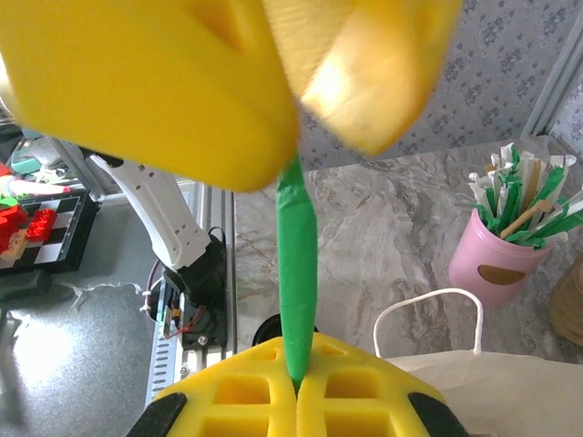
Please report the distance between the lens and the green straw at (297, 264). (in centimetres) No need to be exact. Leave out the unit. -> 6
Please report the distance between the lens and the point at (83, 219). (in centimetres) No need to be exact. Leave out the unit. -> 72
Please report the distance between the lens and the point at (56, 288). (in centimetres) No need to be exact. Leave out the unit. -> 65
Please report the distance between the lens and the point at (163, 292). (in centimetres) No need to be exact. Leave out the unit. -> 62
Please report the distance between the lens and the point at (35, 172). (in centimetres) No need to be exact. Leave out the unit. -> 86
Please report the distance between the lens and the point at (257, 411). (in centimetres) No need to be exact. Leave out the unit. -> 6
